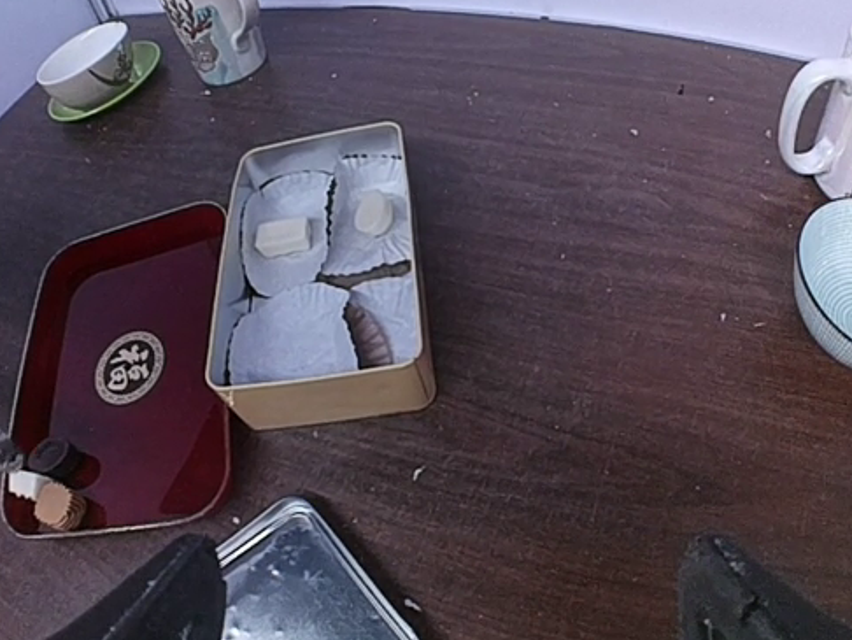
**Question:** Tell me if the tin lid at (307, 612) is up or down from the red tray at (111, 381) in this photo.
**Answer:** Down.

**Question:** Going sideways, which direction moves the gripper away from the tin lid: right or left?
**Answer:** Right.

**Question:** Compared to the red tray at (111, 381), does the tin lid lie to the left or the right in this wrist-camera image?
**Answer:** Right.

**Question:** Moving the gripper 190 millimetres ahead, are its fingertips left short of the tin lid? Answer yes or no.
**Answer:** No.

**Question:** Is advancing the gripper 490 millimetres too little to take its fingertips up to the red tray at (111, 381)? Answer yes or no.
**Answer:** No.

